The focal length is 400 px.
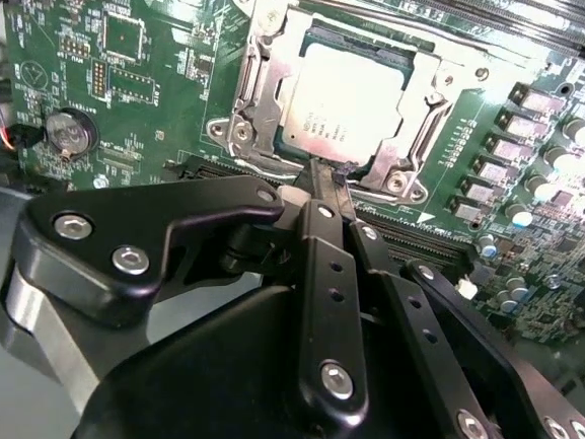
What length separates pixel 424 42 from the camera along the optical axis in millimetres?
146

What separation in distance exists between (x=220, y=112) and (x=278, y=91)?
30mm

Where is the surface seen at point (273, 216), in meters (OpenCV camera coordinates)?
(-0.005, -0.001, 0.109)

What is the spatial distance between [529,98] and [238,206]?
0.12m

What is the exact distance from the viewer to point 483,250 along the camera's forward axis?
7.25 inches

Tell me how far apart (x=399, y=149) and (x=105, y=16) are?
0.427ft

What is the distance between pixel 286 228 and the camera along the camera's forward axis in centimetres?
11.2

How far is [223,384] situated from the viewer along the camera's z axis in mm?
63

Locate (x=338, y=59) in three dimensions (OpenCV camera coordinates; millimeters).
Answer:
(17, -60, 148)

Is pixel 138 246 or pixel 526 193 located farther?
pixel 526 193

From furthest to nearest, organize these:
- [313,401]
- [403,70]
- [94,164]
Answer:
1. [94,164]
2. [403,70]
3. [313,401]

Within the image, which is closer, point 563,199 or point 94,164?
point 563,199

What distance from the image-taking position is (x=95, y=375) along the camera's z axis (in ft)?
0.20

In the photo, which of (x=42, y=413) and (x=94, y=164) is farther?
(x=94, y=164)

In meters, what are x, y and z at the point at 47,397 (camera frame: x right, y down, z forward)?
(-0.081, 0.059, 0.132)

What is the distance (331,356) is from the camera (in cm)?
6.7

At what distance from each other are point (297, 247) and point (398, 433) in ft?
0.16

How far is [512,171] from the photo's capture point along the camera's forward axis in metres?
0.17

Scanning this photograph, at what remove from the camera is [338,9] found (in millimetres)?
142

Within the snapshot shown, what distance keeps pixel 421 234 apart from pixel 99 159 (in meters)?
0.16

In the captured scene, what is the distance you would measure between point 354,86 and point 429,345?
10.4cm

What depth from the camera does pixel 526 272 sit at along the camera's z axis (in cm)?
19.6

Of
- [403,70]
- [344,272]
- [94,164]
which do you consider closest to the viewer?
[344,272]
